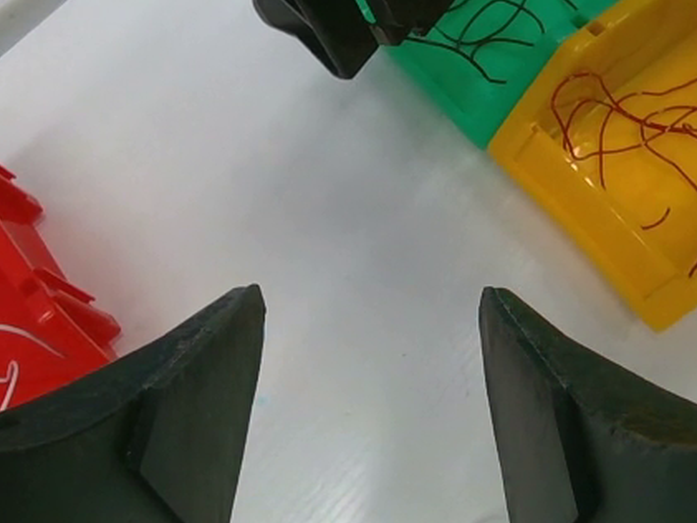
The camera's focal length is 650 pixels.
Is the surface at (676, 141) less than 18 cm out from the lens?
No.
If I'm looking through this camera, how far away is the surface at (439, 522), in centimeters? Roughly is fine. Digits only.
29
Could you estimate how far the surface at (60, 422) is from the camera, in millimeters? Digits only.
77
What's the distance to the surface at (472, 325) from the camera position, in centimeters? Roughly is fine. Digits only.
32
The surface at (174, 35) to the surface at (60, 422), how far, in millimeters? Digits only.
377
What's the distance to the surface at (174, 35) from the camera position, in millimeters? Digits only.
409
